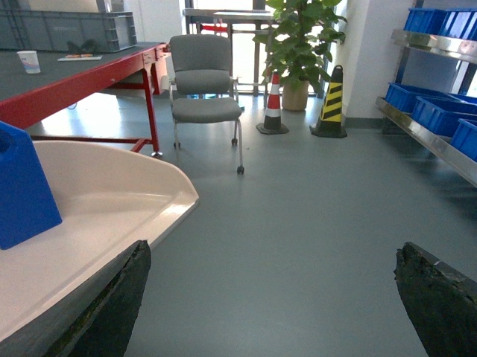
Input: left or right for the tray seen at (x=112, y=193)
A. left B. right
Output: A. left
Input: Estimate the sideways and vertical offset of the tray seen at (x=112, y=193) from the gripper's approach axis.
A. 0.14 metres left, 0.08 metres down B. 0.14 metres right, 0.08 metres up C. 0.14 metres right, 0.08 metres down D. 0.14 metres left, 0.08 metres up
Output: A. 0.14 metres left, 0.08 metres down
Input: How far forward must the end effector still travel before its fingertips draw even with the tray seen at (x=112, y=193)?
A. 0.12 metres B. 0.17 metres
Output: B. 0.17 metres
